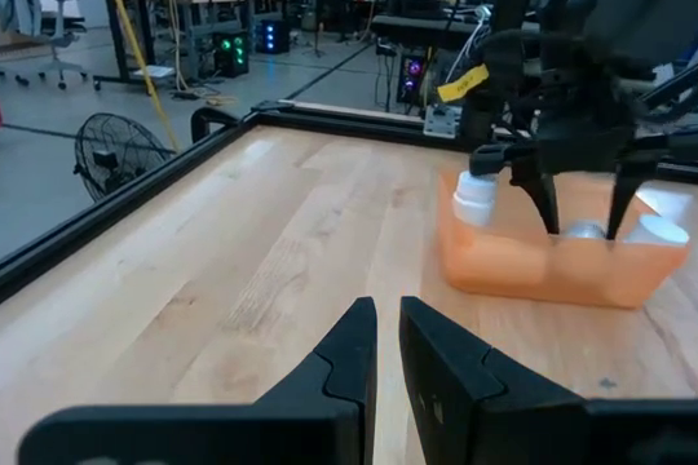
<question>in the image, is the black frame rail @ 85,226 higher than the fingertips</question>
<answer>yes</answer>
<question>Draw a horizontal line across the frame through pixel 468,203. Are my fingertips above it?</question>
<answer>no</answer>
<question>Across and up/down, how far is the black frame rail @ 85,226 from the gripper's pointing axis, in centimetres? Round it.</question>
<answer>left 25 cm, down 7 cm</answer>
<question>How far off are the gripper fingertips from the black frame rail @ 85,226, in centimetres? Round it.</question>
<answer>37 cm</answer>
